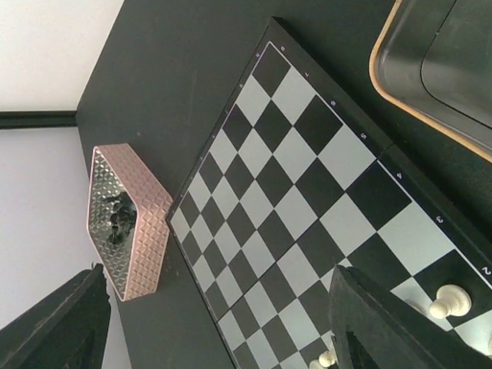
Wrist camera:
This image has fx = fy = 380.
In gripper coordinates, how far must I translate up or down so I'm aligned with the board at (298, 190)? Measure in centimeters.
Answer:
7.4 down
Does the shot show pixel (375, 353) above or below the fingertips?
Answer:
below
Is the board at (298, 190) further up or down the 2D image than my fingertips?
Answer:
up
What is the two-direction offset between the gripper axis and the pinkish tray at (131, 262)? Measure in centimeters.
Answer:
10.7 to the left, then 26.1 down
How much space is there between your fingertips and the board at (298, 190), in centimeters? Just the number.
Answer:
20.0
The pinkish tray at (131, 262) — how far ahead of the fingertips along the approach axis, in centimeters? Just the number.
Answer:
30.4
